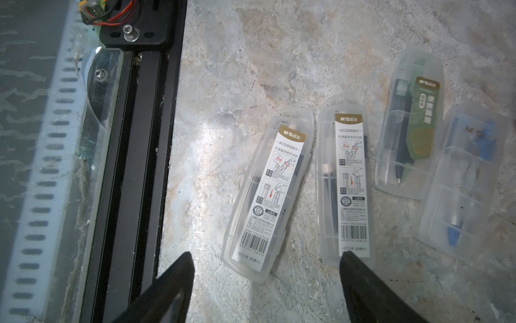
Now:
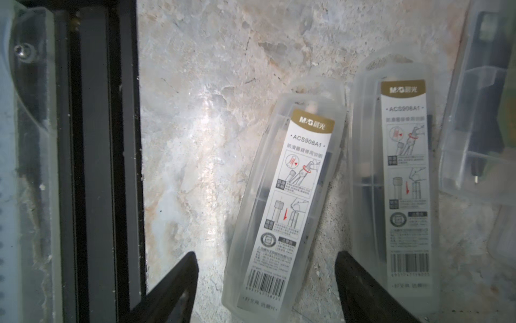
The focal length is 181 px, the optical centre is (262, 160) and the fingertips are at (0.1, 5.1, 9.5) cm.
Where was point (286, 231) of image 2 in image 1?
[271, 205]
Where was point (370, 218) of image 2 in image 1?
[328, 200]
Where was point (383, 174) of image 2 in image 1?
[336, 170]
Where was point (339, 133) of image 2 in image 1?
[309, 143]
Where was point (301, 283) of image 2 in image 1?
[279, 249]
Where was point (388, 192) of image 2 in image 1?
[339, 182]
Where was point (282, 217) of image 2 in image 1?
[268, 195]
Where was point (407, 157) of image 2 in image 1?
[351, 160]
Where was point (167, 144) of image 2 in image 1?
[190, 144]
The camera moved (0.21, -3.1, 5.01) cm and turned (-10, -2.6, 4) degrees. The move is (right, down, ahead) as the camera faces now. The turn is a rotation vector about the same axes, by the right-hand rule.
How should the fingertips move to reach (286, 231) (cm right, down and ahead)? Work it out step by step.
Same point in image 1: (271, 205)
Lens distortion: small
Without the rotation = (271, 205) rotated by (10, 2.6, -4) degrees = (281, 172)
Shift in y = 172 - 231 = -59 px
Pixels from centre = 172 - 160 = 12 px
Depth = (focal length * move down - pixels from centre * move ahead) / shift = (181 * (-3.1) - 12 * 5.01) / (-59) = (-561.1 - 60.12) / (-59) = -621.22 / (-59) = 10.5 cm
Right of the camera ~ 1.4 cm
Down from the camera ~ 3.9 cm
Offset = (right, down, depth) - fingertips = (1.4, 3.9, 10.5) - (0.1, 5.1, 9.5) = (1.3, -1.2, 1.0) cm
Would the fingertips close on that exact spot? maybe
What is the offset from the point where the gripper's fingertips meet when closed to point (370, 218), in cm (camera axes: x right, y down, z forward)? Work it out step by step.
Same point in image 1: (328, 200)
Lens distortion: small
Without the rotation = (328, 200) rotated by (10, 2.6, -4) degrees = (338, 163)
Shift in y = 163 - 218 = -55 px
Pixels from centre = 163 - 160 = 3 px
Depth = (focal length * move down - pixels from centre * move ahead) / shift = (181 * (-3.1) - 3 * 5.01) / (-55) = (-561.1 - 15.03) / (-55) = -576.13 / (-55) = 10.5 cm
Right of the camera ~ 6.3 cm
Down from the camera ~ 3.2 cm
Offset = (right, down, depth) - fingertips = (6.3, 3.2, 10.5) - (0.1, 5.1, 9.5) = (6.2, -1.9, 1.0) cm
Would the fingertips close on that exact spot? no
